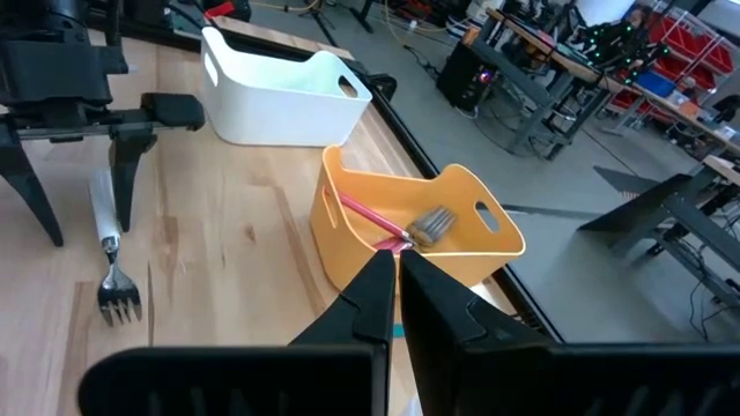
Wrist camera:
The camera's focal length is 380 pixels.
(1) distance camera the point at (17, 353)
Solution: Maybe 21.6 cm.
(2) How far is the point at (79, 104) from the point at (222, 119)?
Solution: Straight line: 17.5 cm.
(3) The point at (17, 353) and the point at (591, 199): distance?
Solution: I'd say 369.3 cm.
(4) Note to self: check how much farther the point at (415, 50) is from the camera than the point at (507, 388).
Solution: It's 453.8 cm deeper.
